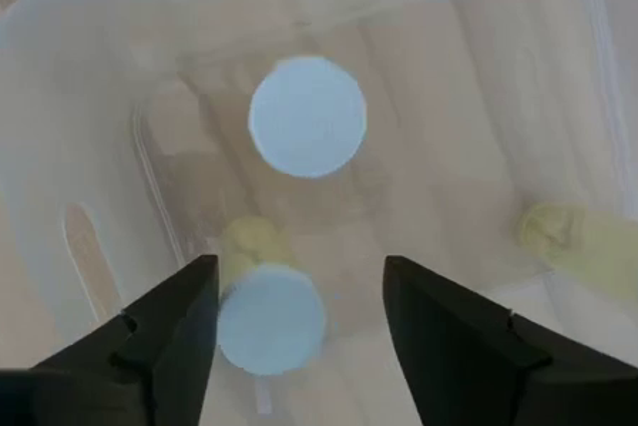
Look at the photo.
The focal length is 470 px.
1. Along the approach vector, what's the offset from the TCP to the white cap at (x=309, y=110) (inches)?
0.3
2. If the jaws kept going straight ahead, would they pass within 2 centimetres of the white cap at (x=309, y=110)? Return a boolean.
false
